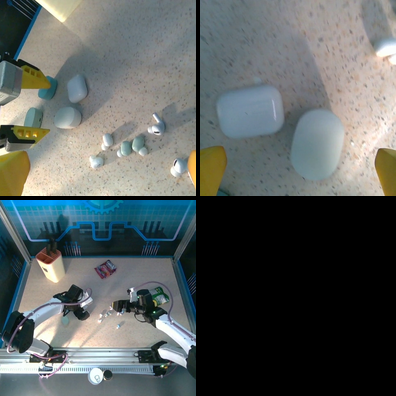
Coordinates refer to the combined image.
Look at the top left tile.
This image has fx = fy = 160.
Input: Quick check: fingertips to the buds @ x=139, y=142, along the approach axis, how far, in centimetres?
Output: 10.5 cm
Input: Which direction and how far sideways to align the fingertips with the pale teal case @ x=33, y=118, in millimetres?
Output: 172 mm left
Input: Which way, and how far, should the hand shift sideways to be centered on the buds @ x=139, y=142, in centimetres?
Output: 4.4 cm right
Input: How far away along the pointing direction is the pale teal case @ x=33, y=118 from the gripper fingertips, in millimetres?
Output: 247 mm
